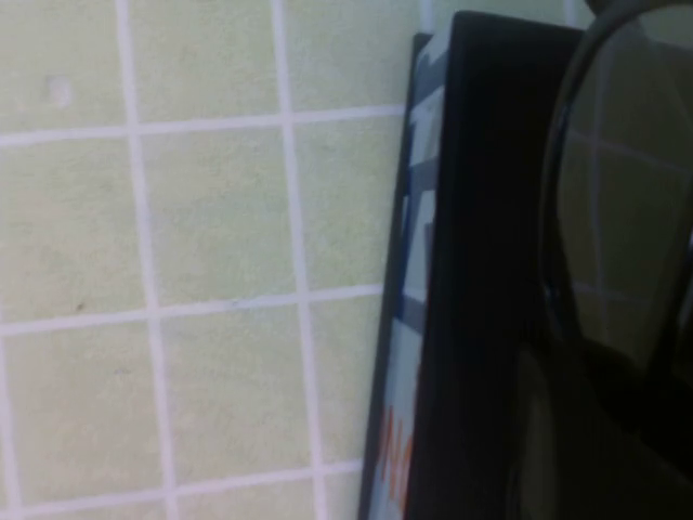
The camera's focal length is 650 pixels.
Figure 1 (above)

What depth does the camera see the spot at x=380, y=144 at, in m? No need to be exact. 0.17
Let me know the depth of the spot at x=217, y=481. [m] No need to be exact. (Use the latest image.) 0.17
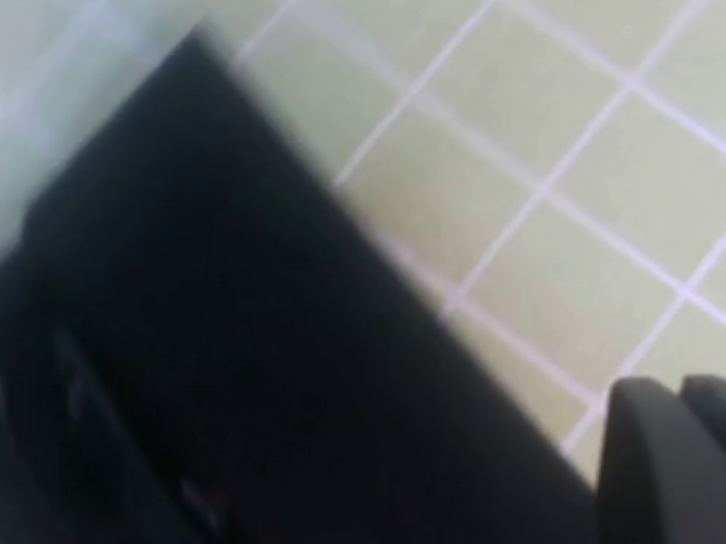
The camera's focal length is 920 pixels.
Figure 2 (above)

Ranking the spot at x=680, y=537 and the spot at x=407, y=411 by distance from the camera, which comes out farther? spot at x=407, y=411
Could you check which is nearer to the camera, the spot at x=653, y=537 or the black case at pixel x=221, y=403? spot at x=653, y=537
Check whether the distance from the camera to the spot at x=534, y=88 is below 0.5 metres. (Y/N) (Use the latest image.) Y
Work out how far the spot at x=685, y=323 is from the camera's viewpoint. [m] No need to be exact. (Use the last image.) 0.28
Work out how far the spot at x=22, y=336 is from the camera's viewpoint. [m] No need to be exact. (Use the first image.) 0.17
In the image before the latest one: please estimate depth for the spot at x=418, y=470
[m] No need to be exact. 0.16
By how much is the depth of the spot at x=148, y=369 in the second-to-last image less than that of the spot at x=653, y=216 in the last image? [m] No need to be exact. 0.12
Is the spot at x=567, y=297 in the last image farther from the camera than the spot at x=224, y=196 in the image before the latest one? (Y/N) Y
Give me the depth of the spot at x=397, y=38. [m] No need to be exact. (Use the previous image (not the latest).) 0.17
